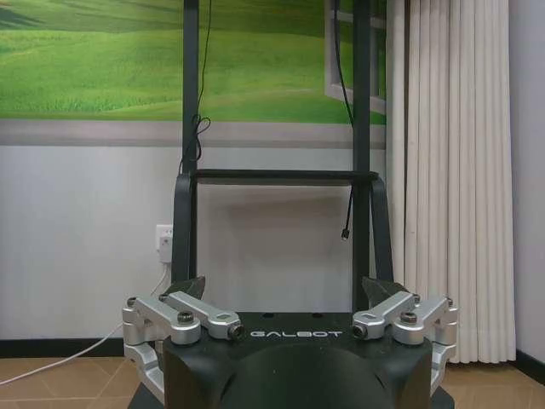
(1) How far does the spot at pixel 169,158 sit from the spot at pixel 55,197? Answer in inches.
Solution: 15.4 inches
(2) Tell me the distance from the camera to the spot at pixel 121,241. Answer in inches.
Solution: 43.1 inches
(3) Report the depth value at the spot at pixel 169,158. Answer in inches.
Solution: 43.3 inches
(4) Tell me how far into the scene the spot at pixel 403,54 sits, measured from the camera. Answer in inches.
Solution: 40.1 inches
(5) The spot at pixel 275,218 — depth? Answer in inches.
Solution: 44.2 inches
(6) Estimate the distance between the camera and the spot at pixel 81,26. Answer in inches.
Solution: 42.4 inches
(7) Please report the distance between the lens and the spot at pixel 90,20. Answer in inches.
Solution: 42.4 inches
